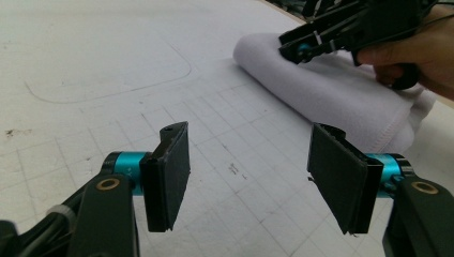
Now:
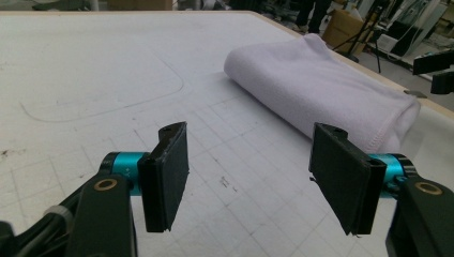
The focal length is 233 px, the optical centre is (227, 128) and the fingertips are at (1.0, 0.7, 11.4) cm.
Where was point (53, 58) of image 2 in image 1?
[57, 38]
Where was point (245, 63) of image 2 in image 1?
[254, 52]
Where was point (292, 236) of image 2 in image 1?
[303, 225]
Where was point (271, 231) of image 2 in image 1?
[281, 220]
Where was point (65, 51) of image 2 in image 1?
[70, 32]
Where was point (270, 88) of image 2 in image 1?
[278, 78]
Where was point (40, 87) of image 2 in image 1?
[45, 67]
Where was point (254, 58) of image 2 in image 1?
[263, 47]
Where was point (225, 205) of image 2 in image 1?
[234, 192]
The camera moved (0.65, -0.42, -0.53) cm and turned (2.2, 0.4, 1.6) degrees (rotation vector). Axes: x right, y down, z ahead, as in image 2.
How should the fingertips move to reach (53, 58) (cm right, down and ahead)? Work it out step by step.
In image 1: (57, 38)
Lens distortion: small
Without the rotation = (57, 38) rotated by (-2.2, -0.4, -1.6) degrees = (55, 52)
Parallax in y = 52 - 58 = -6 px, too small to triangulate
Depth by eye ≈ 24.2 cm
Right of the camera ≈ -18.3 cm
Down from the camera ≈ -7.4 cm
Offset = (right, down, depth) - fingertips = (-18.3, -7.4, 24.2) - (1.0, 0.7, 11.4) = (-19.3, -8.1, 12.8) cm
Between the fingers? no
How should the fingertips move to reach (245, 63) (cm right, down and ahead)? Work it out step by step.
In image 1: (254, 52)
Lens distortion: small
Without the rotation = (254, 52) rotated by (-2.2, -0.4, -1.6) degrees = (250, 61)
Parallax in x = 250 - 245 = 5 px, too small to triangulate
Depth by eye ≈ 25.7 cm
Right of the camera = (x - centre x) * depth / focal length = (245 - 227) * 25.7 / 233 = 2.0 cm
Down from the camera = (y - centre y) * depth / focal length = (63 - 128) * 25.7 / 233 = -7.2 cm
Offset = (right, down, depth) - fingertips = (2.0, -7.2, 25.7) - (1.0, 0.7, 11.4) = (1.0, -7.9, 14.3) cm
Between the fingers? no
